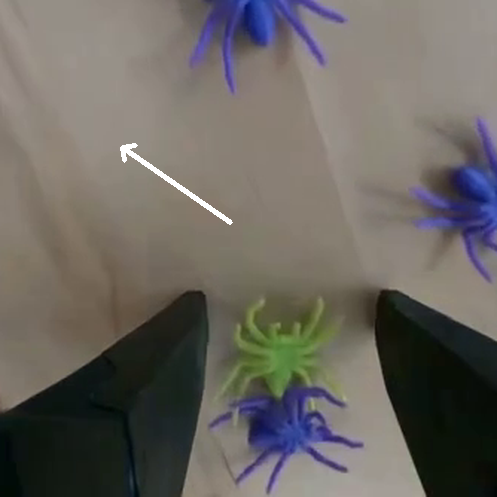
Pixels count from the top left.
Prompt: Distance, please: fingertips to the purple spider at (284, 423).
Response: 2.9 cm.

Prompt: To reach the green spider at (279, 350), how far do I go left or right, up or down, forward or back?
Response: Left 0.4 cm; down 0.9 cm; back 0.2 cm.

